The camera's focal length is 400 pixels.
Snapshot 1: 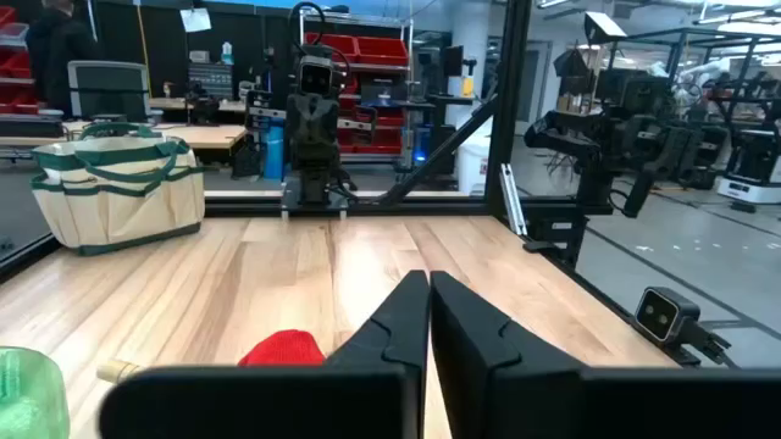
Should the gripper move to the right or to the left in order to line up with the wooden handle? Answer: left
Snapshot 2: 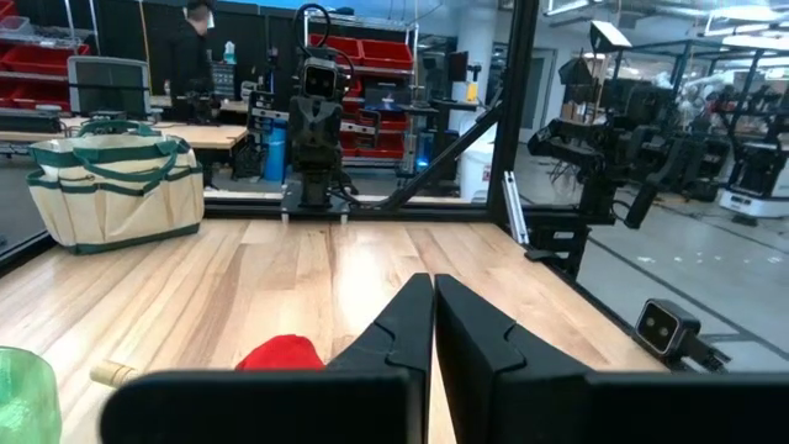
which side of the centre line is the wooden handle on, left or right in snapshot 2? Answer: left
